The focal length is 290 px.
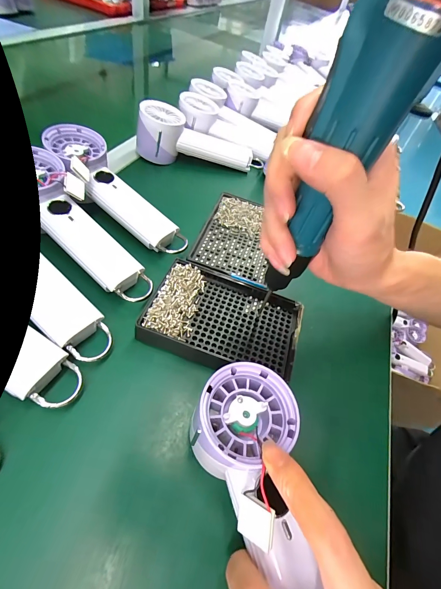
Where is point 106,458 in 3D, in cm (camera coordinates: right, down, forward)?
(-8.0, 11.5, 20.4)

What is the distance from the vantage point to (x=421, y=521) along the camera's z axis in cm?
21.5

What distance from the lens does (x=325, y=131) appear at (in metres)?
0.15

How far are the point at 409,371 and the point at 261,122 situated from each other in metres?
0.85

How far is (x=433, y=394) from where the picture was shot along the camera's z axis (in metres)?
0.65

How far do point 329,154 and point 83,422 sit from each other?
0.23m

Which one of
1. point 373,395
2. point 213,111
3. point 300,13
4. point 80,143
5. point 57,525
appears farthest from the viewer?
point 300,13

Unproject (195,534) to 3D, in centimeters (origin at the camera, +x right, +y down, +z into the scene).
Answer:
(-1.6, 15.3, 18.4)

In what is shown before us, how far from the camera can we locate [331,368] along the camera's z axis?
0.980 feet

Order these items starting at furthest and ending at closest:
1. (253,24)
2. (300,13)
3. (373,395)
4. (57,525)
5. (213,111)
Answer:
(253,24) > (300,13) > (213,111) > (373,395) > (57,525)

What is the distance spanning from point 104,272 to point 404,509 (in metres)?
0.31

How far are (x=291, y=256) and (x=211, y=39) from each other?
1.10 metres

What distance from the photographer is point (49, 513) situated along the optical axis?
179 millimetres

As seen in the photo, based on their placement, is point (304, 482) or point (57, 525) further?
point (57, 525)

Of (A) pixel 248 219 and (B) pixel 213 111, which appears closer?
(A) pixel 248 219

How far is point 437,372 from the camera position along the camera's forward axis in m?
0.90

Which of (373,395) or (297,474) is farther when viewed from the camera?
(373,395)

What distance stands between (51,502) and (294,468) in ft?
0.51

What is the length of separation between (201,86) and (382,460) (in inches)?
22.08

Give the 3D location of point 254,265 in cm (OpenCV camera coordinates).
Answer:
(3.7, -3.2, 31.7)

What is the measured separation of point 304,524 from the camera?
0.13 metres

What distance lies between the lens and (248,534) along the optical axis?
0.15 meters

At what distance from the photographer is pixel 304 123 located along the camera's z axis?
0.15 meters
